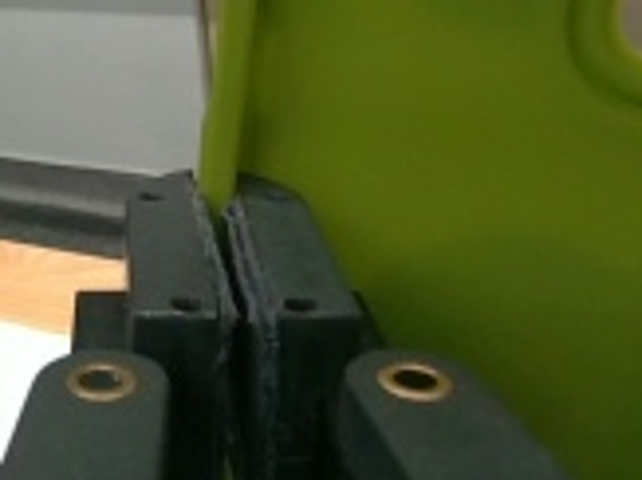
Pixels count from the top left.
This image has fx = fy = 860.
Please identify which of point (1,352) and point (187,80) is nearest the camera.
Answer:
point (1,352)
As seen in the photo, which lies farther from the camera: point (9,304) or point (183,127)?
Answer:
point (183,127)
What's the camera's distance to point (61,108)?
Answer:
1.62 meters
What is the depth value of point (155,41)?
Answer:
1.50 meters
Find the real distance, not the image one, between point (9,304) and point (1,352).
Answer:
0.07 meters
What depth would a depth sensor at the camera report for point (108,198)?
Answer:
1.71 meters
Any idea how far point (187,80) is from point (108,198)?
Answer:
0.34 meters
